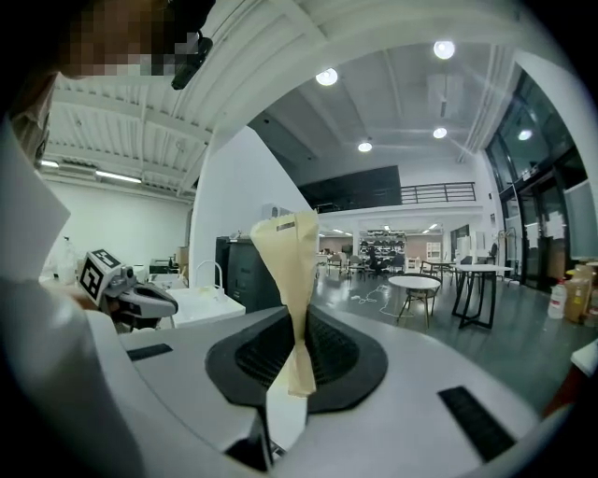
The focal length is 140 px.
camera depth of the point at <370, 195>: 6.427 meters
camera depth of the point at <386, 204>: 5.956 meters
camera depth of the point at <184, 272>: 1.437 meters
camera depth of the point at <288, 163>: 7.931 meters
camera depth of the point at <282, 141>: 6.223 meters
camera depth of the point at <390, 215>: 5.242 meters
